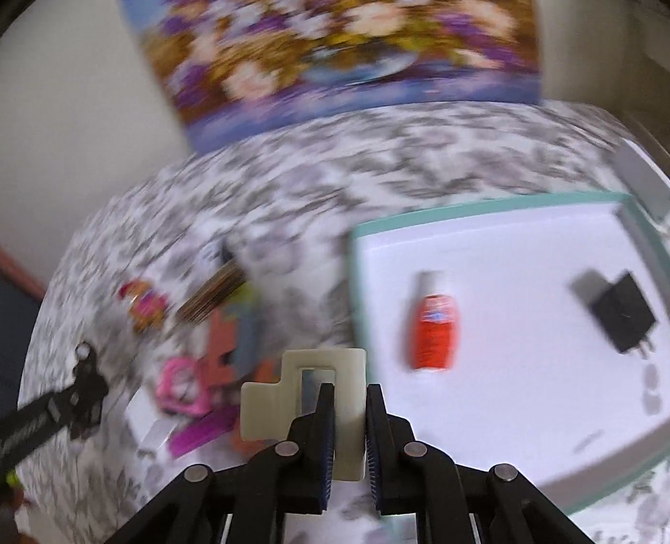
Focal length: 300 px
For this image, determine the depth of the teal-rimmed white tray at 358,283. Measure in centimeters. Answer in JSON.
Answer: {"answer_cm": 20.3}
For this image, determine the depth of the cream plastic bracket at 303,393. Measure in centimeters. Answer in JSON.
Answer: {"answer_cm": 11.2}
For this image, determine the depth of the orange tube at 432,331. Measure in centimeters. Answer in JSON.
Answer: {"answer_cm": 17.7}
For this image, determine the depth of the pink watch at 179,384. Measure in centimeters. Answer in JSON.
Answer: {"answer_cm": 23.0}
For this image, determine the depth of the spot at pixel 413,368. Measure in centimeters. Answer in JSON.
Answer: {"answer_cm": 18.6}
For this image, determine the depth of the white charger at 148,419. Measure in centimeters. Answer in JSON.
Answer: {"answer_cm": 19.0}
